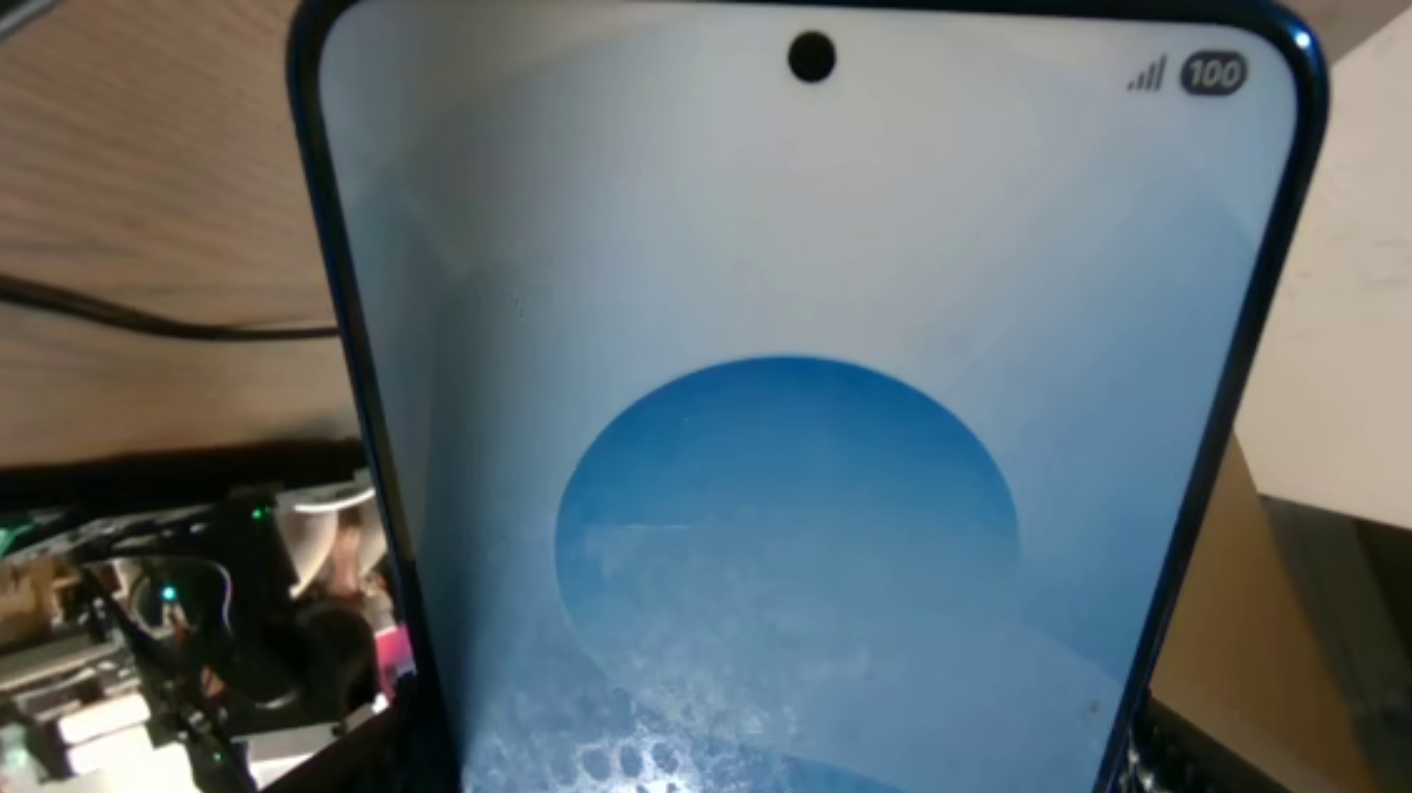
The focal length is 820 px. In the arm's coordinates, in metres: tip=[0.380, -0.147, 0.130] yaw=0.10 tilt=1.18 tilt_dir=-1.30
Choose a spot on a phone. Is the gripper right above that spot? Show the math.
Phone: pixel (807, 271)
Where the gripper would land: (774, 738)
Offset right in the image: about 0.022 m
Offset up in the image: about 0.026 m
Image right, in the arm's axes = (cos(yaw), sin(yaw)) = (cos(0.10), sin(0.10)) = (0.995, 0.100)
Image up, in the arm's axes = (-sin(yaw), cos(yaw)) = (-0.100, 0.995)
Move = offset right * image right + offset up * image up = 0.022 * (0.995, 0.100) + 0.026 * (-0.100, 0.995) = (0.019, 0.028) m
New position = tip + move = (0.380, -0.147) + (0.019, 0.028) = (0.399, -0.119) m
Distance to move = sqrt(0.019^2 + 0.028^2) = 0.034 m
Lined up (within 0.02 m)? 0.034 >= 0.02, so no
